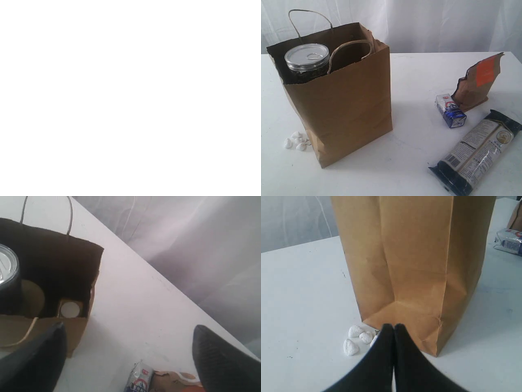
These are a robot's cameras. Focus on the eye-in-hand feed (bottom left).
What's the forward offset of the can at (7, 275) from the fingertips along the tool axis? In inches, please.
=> The can at (7, 275): 6.5 in.
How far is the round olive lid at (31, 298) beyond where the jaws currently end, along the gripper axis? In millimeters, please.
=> 243 mm in the pointing direction.
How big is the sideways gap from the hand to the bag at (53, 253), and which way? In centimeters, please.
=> 14.0 cm to the left or so.
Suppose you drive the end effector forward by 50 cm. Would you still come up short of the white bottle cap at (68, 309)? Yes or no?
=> No.
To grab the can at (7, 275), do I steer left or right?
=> The answer is left.
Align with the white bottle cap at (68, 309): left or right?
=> Left, that's it.
